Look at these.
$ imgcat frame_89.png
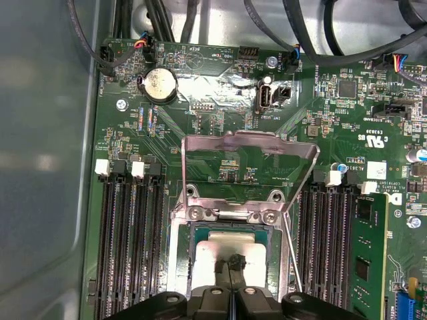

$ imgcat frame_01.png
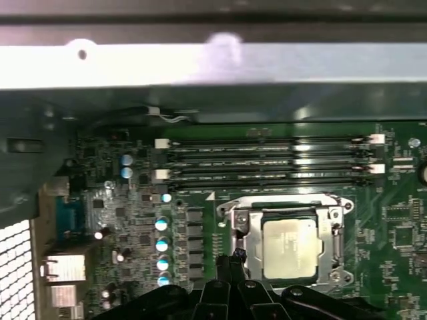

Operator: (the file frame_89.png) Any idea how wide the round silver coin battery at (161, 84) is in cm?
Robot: 2.3
